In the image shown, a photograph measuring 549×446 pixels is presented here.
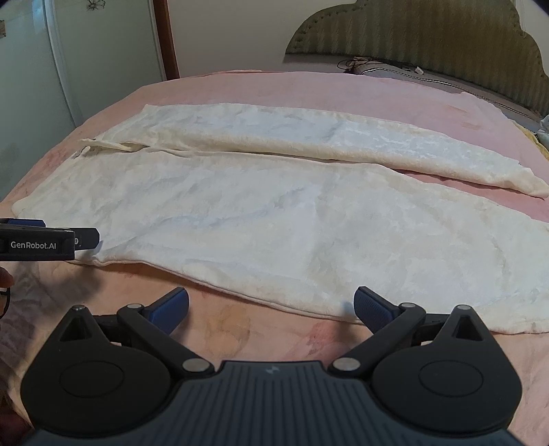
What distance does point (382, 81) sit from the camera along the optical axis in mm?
601

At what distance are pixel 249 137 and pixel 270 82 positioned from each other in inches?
15.04

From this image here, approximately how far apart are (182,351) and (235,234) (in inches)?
5.76

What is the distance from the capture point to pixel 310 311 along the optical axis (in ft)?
0.530

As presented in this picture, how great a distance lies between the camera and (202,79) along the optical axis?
0.624 meters

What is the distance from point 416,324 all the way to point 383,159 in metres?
0.244

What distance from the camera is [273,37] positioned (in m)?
1.158

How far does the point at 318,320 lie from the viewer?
0.159 metres

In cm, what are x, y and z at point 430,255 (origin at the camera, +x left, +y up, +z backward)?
(-13.2, -2.0, -18.5)

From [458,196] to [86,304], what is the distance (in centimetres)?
38.8

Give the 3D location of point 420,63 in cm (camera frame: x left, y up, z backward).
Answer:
(-84.3, 96.3, -105.1)

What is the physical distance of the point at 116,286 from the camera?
181mm

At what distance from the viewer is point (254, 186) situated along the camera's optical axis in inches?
9.81

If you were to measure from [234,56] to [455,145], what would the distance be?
4.699 ft

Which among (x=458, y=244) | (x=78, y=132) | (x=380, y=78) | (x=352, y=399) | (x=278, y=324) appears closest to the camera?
(x=352, y=399)

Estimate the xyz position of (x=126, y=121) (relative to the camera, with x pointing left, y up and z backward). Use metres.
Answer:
(0.293, 0.219, -0.416)

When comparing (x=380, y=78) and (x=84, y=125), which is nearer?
(x=84, y=125)

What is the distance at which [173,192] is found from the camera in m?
0.248

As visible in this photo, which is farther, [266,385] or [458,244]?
[458,244]

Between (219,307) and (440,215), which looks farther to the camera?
(440,215)

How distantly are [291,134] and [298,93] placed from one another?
0.874 feet

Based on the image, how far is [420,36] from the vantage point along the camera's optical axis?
933mm

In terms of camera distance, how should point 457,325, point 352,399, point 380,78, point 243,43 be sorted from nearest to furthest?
1. point 352,399
2. point 457,325
3. point 380,78
4. point 243,43
